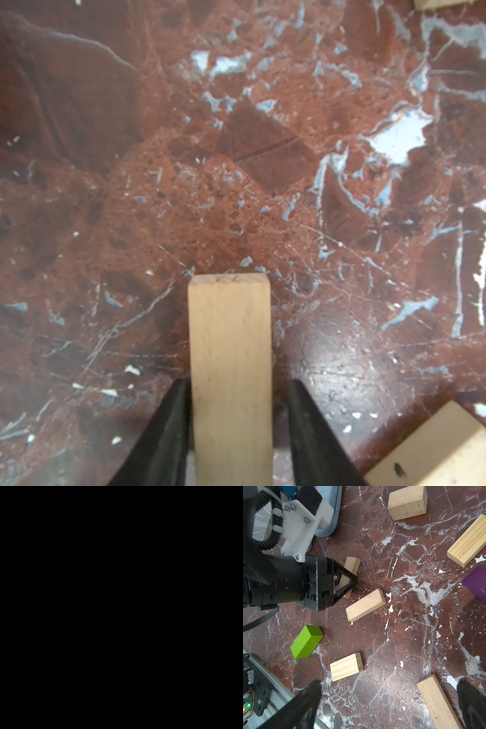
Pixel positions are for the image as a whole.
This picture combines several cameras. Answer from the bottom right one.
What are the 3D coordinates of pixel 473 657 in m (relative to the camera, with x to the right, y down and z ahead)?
(0.135, 0.058, 0.148)

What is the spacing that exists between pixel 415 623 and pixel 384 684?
101mm

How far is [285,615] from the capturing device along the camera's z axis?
40.6cm

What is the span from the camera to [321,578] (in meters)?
0.184

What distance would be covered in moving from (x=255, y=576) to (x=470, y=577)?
0.236m

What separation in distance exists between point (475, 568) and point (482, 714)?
0.166 metres

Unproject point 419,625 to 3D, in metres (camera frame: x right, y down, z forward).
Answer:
(0.083, 0.026, 0.193)

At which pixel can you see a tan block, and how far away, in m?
(436,701), 0.155 m

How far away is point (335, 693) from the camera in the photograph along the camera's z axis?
0.263 metres

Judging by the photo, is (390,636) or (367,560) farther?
(367,560)

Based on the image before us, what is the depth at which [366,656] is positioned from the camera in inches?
9.39

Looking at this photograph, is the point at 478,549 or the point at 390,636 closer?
the point at 478,549

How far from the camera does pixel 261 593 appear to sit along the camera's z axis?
16.7 centimetres

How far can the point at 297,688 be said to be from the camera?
1.067 feet

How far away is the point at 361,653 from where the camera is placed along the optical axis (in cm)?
24.5

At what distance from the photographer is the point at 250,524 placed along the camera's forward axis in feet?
0.382

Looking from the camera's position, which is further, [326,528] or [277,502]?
[326,528]

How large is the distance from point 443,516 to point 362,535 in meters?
0.160
